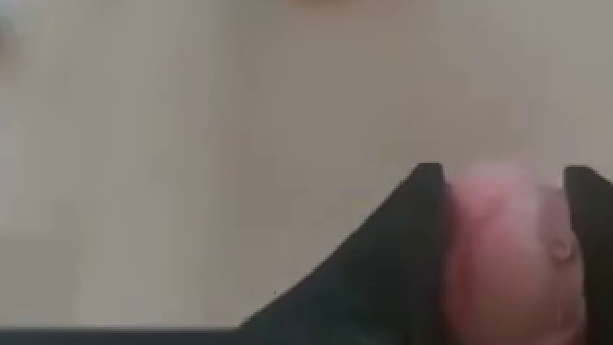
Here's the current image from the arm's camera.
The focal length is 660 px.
Which of the spot at (473,105) and the spot at (3,133) is at the front, depth-wise?
=> The spot at (473,105) is nearer the lens.
distance from camera to the spot at (548,68)?
=> Its depth is about 24.6 centimeters.
Range to the spot at (101,117)?
=> I'd estimate 27.8 centimeters.
Estimate the camera's range to the spot at (307,70).
=> That's 26.8 centimeters.
At what distance from the camera does the spot at (360,80) appear?
=> It's about 26.1 centimeters away.
So how far away from us is the spot at (131,80) in this picture?
=> Roughly 28.3 centimeters from the viewpoint.
